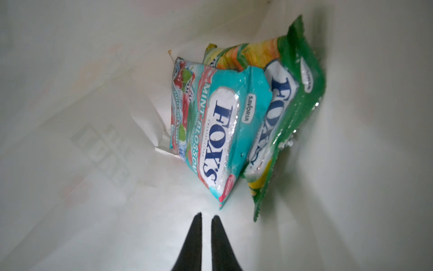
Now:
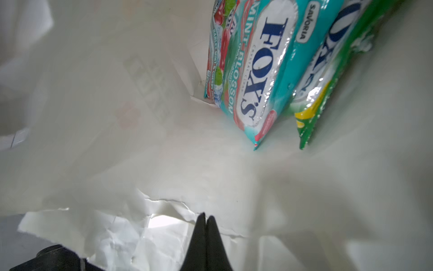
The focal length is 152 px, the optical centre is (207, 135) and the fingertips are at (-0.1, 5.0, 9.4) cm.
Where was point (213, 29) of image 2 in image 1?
[173, 90]
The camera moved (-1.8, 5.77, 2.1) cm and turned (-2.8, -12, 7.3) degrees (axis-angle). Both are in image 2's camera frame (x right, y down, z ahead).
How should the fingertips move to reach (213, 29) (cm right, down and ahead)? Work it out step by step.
In image 1: (173, 90)
Lens distortion: small
Without the rotation = (173, 90) rotated by (2.8, 12, -7.3) degrees = (199, 86)
Shift in y = 86 - 29 = 57 px
Pixels from centre = 86 - 135 = -49 px
Depth = (focal length * move down - pixels from centre * move ahead) / shift = (152 * 5.77 - (-49) * 2.1) / 57 = (877.04 - (-102.9)) / 57 = 979.94 / 57 = 17.2 cm
Right of the camera ~ 0.7 cm
Down from the camera ~ -11.3 cm
From the fingertips = (right, down, depth) - fingertips = (0.7, -11.3, 17.2) - (-0.1, 5.0, 9.4) = (0.8, -16.3, 7.8) cm
Is that point where the fingertips would close? no
